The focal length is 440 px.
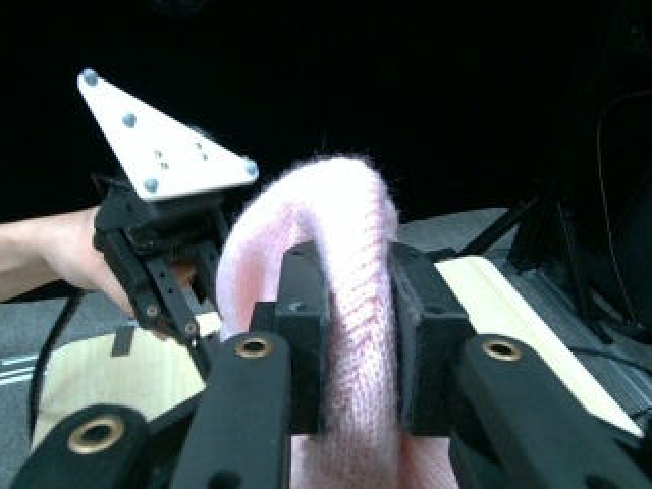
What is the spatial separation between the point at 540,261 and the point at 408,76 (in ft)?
2.793

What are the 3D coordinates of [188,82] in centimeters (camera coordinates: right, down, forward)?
(-31.3, -36.9, 99.2)

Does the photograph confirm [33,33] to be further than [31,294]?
No

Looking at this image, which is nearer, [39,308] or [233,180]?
[233,180]

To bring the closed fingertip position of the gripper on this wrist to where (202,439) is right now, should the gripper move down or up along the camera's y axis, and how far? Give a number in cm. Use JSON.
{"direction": "down", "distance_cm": 1.6}

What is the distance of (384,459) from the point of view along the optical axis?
3.22 inches

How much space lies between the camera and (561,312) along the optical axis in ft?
4.838

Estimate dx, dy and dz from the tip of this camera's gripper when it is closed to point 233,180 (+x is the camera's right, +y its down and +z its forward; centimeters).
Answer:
(-4.9, -3.8, 10.3)

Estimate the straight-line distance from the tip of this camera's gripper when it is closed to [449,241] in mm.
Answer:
1531

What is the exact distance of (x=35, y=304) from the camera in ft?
4.736

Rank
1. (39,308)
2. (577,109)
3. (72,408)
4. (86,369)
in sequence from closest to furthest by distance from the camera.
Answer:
1. (72,408)
2. (86,369)
3. (577,109)
4. (39,308)

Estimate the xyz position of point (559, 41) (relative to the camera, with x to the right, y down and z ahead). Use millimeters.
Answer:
(635, -554, 1229)

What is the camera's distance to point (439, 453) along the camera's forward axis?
3.46 inches

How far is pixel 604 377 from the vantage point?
4.234 ft

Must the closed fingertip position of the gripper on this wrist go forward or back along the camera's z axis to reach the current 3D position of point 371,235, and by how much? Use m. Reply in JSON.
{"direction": "back", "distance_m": 0.019}

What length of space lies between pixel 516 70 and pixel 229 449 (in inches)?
55.49

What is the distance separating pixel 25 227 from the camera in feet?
0.964

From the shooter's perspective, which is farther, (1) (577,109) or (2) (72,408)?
(1) (577,109)

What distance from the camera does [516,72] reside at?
1.252m

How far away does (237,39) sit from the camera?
38.17 inches

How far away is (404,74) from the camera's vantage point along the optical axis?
1155 millimetres

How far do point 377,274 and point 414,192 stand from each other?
1.374 meters

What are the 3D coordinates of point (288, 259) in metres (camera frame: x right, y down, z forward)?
(-0.008, 0.003, 0.096)

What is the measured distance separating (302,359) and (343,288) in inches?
0.70

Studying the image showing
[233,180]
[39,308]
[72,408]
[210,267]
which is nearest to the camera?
[233,180]
